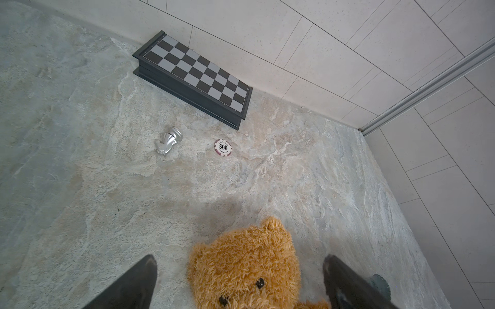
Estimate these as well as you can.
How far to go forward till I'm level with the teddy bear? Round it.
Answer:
Roughly 0.06 m.
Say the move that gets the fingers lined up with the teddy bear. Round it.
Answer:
Right: 0.01 m, then down: 0.10 m.
